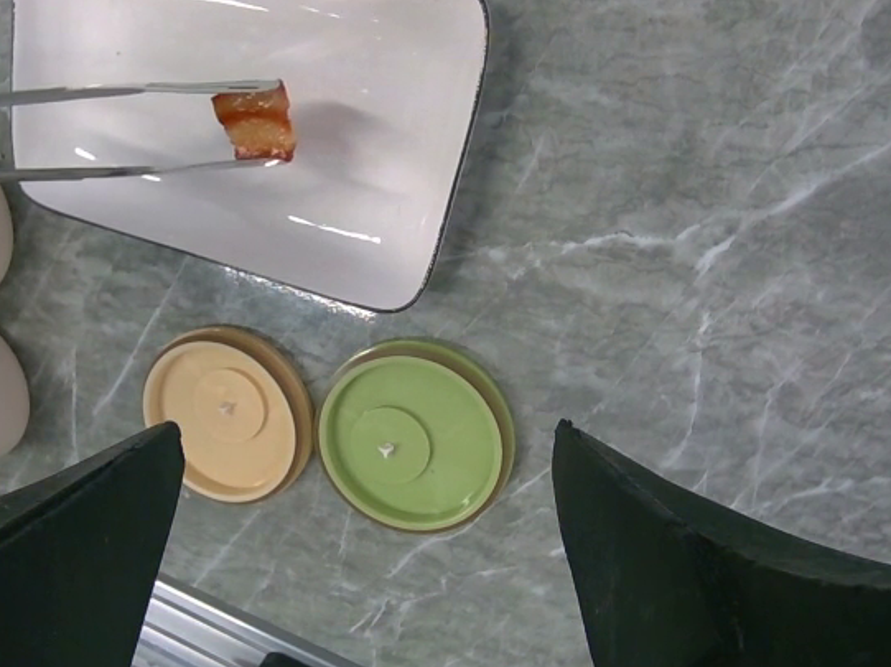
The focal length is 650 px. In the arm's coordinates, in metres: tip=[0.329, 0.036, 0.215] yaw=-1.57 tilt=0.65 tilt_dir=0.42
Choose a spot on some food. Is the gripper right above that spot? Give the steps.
Food: pixel (254, 119)
Where the gripper would land: (497, 285)
Gap right in the picture: about -0.109 m
Gap up in the picture: about 0.081 m
Picture right, in the arm's axes = (cos(yaw), sin(yaw)) = (cos(-1.57), sin(-1.57)) = (0.001, -1.000)
Picture up, in the arm's axes = (-sin(yaw), cos(yaw)) = (1.000, 0.001)
Move = gap right * picture right + gap up * picture up = -0.109 * (0.001, -1.000) + 0.081 * (1.000, 0.001) = (0.081, 0.109) m
Goal = tip + move = (0.329, 0.036) + (0.081, 0.109) = (0.410, 0.145) m
Length of the move = sqrt(0.081^2 + 0.109^2) = 0.136 m
Lined up (within 0.02 m)? 0.136 >= 0.02, so no
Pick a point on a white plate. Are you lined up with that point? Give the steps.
White plate: pixel (376, 48)
Where the gripper would land: (497, 285)
Gap right in the picture: about -0.060 m
Gap up in the picture: about 0.113 m
Picture right, in the arm's axes = (cos(yaw), sin(yaw)) = (cos(-1.57), sin(-1.57)) = (0.001, -1.000)
Picture up, in the arm's axes = (-sin(yaw), cos(yaw)) = (1.000, 0.001)
Move = gap right * picture right + gap up * picture up = -0.060 * (0.001, -1.000) + 0.113 * (1.000, 0.001) = (0.113, 0.060) m
Goal = tip + move = (0.329, 0.036) + (0.113, 0.060) = (0.442, 0.096) m
Length of the move = sqrt(0.113^2 + 0.060^2) = 0.128 m
Lined up (within 0.02 m)? 0.128 >= 0.02, so no
